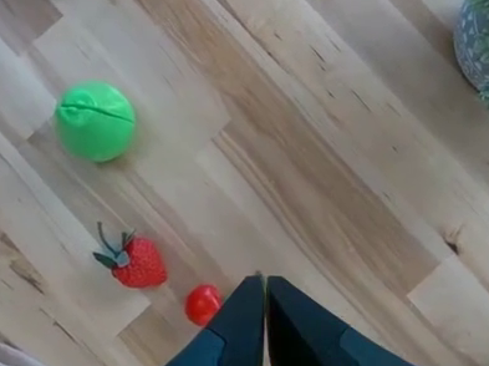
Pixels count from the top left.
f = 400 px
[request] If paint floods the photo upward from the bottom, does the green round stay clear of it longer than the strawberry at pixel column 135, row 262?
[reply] Yes
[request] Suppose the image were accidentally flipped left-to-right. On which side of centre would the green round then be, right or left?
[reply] Right
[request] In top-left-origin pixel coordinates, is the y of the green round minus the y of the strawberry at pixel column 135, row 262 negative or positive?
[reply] Negative
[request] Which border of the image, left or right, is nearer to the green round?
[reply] Left
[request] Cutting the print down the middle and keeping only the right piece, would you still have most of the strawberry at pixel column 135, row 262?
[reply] No
